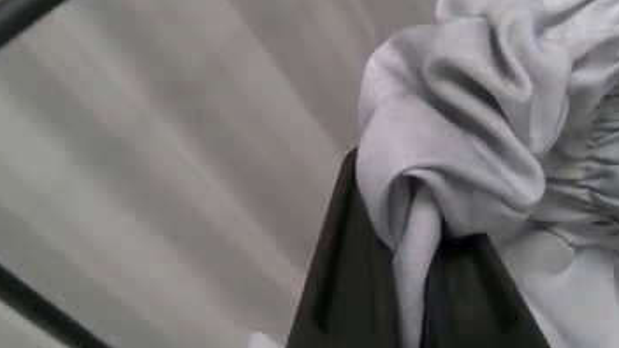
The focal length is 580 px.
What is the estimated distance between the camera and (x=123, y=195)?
42.89 inches

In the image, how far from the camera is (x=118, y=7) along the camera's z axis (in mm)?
952

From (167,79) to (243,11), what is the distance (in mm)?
183

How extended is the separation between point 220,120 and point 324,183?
0.28 meters

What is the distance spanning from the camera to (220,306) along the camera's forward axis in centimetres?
127.8

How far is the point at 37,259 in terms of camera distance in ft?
3.51

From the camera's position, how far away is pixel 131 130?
1045mm

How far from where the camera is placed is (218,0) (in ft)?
3.32

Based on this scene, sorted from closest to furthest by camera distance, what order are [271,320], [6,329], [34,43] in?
[34,43], [6,329], [271,320]

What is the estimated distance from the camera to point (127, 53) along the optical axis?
0.99 metres

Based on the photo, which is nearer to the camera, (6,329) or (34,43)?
(34,43)

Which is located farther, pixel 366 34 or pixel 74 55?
pixel 366 34

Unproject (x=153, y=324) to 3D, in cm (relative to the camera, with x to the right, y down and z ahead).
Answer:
(-32.7, 31.8, 122.4)

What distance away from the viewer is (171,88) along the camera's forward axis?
1.04m

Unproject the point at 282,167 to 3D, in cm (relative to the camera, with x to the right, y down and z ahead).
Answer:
(-5.5, -1.4, 121.2)

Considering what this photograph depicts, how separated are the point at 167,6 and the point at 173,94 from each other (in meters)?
0.15

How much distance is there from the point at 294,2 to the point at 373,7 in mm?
165

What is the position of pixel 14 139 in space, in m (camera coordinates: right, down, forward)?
(-0.488, -0.057, 0.971)

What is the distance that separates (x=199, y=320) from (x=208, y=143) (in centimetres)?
41.4

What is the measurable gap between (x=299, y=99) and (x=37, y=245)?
558mm

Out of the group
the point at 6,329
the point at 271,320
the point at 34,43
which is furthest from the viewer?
the point at 271,320

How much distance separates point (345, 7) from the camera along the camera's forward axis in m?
1.11
